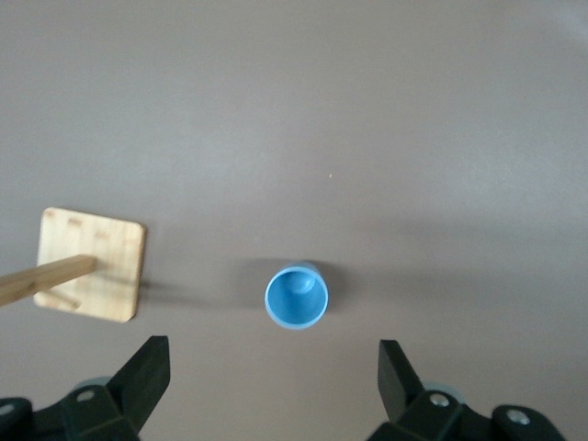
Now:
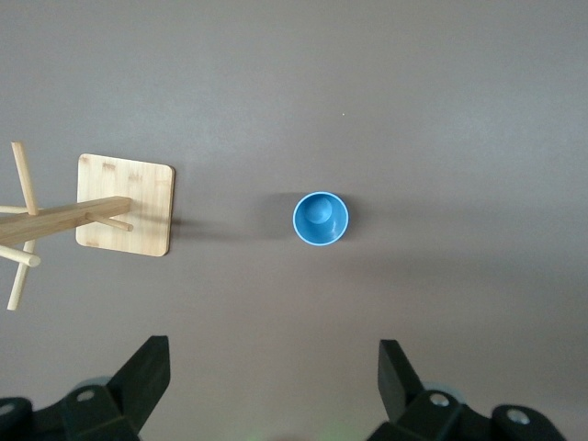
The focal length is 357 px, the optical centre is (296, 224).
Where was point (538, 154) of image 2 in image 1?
[547, 225]
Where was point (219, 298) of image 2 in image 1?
[188, 370]
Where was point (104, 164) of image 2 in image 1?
[69, 220]
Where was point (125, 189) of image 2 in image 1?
[91, 247]
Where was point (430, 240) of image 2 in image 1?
[425, 315]
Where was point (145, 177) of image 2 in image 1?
[113, 235]
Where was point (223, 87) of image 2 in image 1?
[201, 142]
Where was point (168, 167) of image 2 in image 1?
[138, 225]
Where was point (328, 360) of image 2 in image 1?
out of view
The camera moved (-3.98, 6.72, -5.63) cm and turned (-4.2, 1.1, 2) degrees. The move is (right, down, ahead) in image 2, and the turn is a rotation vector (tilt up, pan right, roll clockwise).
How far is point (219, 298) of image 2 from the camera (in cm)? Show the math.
Same point in image 1: (188, 370)
Lens distortion: small
Without the rotation = (188, 370) rotated by (4.2, -1.1, -2) degrees = (188, 345)
Disparity in y = 345 − 298 = 47 px
Pixels from centre = 345 − 224 = 121 px
Depth = (focal length × move down − pixels from centre × move ahead) / disparity = (357 × 6.72 − 121 × (-5.63)) / 47 = (2399.04 − (-681.23)) / 47 = 3080.27 / 47 = 65.5 cm
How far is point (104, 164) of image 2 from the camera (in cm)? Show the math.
Same point in image 1: (69, 220)
Lens distortion: small
Without the rotation = (69, 220) rotated by (4.2, -1.1, -2) degrees = (58, 202)
Disparity in x = 58 − 104 = -46 px
Pixels from centre = 58 − 296 = -238 px
Depth = (focal length × move right − pixels from centre × move ahead) / disparity = (357 × (-3.98) − (-238) × (-5.63)) / (-46) = (-1420.86 − 1339.94) / (-46) = -2760.8 / (-46) = 60.0 cm
